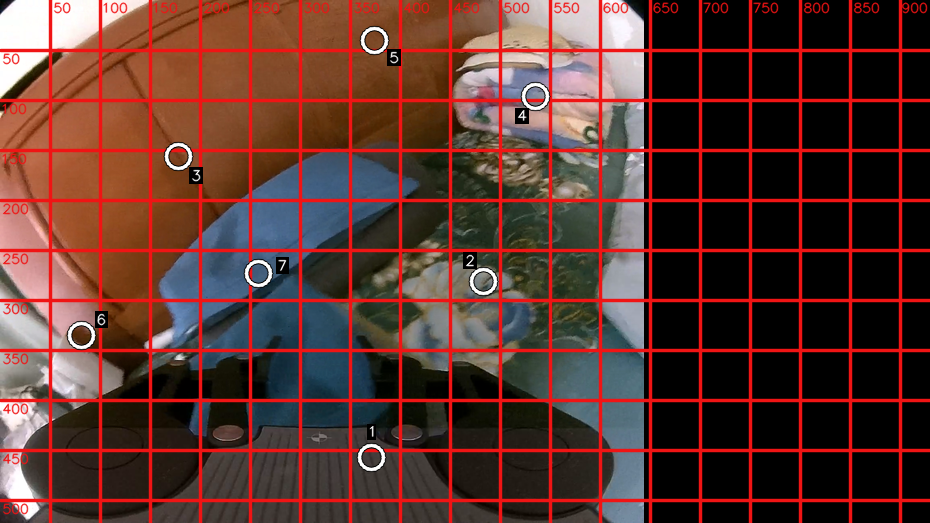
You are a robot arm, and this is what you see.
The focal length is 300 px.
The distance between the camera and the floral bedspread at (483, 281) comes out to 38.3 centimeters.
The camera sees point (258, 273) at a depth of 38.6 centimeters.
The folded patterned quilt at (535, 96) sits 46.2 centimeters from the camera.
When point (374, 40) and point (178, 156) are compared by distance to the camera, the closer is point (178, 156).
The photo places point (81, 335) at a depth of 45.6 centimeters.
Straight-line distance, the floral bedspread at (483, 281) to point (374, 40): 56.2 centimeters.
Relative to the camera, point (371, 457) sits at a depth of 5.1 centimeters.
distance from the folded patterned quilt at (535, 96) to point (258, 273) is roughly 70.7 centimeters
